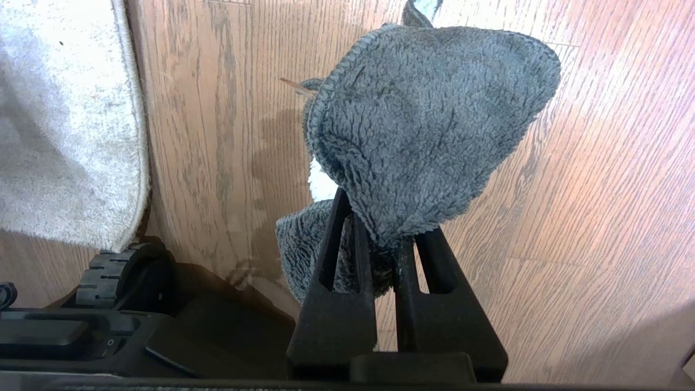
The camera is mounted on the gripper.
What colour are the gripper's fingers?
Black
Give an estimate of the distance between the floor located at (227, 108) and the spot at pixel (213, 33). Report lengths in mm. Leave out the unit.
86
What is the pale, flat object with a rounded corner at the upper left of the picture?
It looks like a rug or mat.
What's the camera's distance to the spot at pixel (548, 298)? Report lengths in mm. Leave out the unit.
546
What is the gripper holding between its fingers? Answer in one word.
Cloth
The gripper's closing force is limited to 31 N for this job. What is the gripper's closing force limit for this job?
31 N
